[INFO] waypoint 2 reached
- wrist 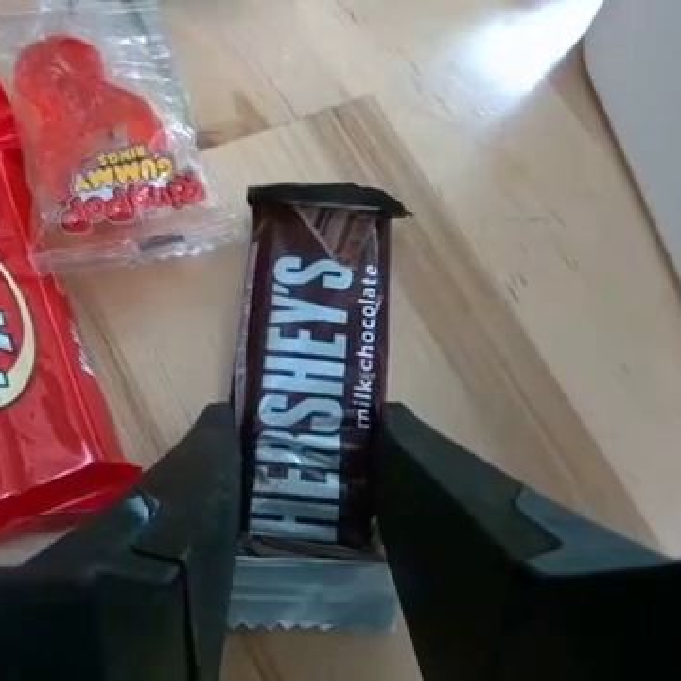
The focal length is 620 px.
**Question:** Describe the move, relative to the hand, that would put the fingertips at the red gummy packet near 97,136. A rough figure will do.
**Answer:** 4cm left / 5cm up / 3cm forward

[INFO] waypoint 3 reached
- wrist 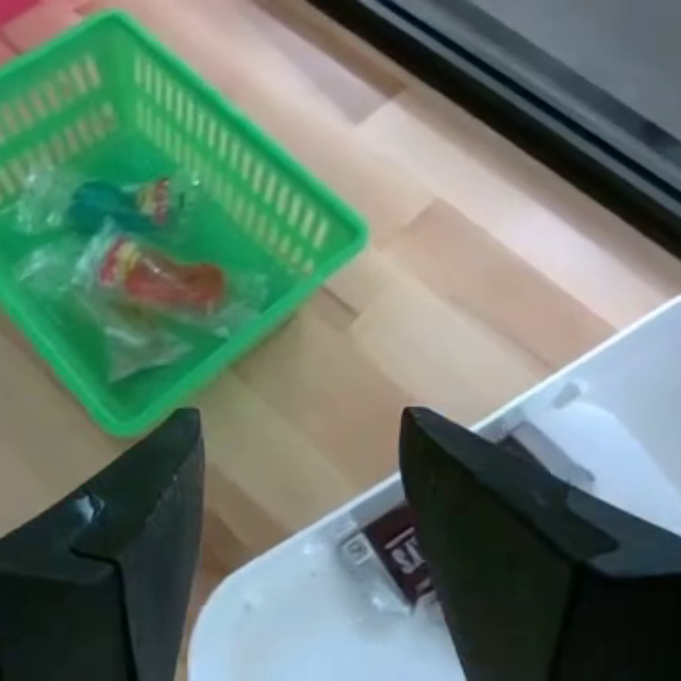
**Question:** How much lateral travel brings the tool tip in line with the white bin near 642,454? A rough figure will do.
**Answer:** 14cm right

